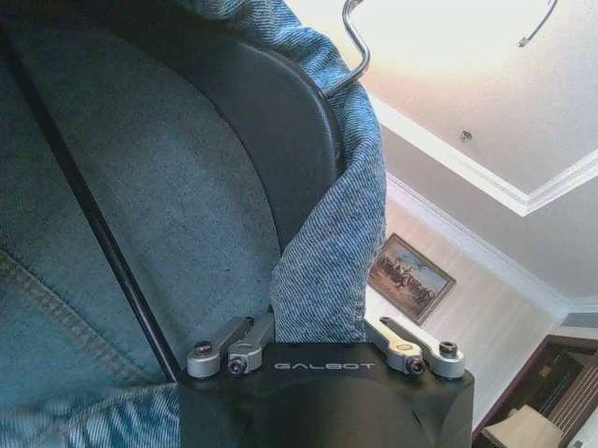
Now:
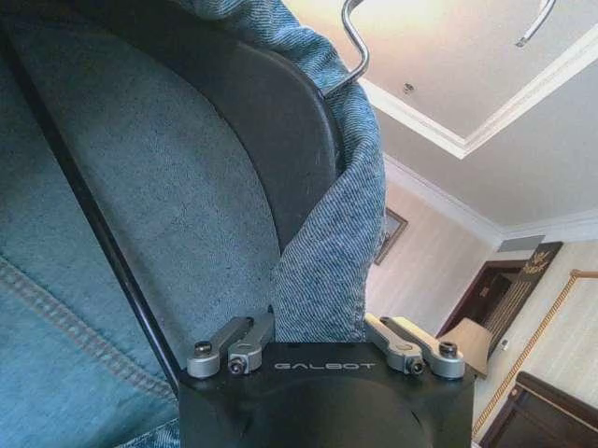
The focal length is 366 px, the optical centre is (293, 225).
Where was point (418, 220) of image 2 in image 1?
[467, 280]
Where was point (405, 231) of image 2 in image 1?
[452, 290]
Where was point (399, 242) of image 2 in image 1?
[445, 302]
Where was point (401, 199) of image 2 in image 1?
[449, 255]
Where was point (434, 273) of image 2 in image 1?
[485, 342]
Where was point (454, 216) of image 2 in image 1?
[510, 279]
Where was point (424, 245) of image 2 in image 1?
[474, 308]
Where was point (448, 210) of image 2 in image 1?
[503, 272]
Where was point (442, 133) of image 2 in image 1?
[501, 186]
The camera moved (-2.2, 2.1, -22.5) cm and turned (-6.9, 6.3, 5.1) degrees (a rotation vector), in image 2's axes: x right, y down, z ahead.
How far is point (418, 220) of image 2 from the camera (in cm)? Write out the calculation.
Match in image 1: (467, 280)
Lens distortion: small
Without the rotation = (467, 280) rotated by (6.9, -6.3, -5.1) degrees = (421, 221)
Disparity in x = 421 - 418 = 3 px, too small to triangulate
Depth by eye ≈ 420.3 cm
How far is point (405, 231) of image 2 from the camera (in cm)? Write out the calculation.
Match in image 1: (452, 290)
Lens distortion: small
Without the rotation = (452, 290) rotated by (6.9, -6.3, -5.1) degrees = (408, 232)
Disparity in x = 408 - 405 = 3 px, too small to triangulate
Depth by eye ≈ 419.8 cm
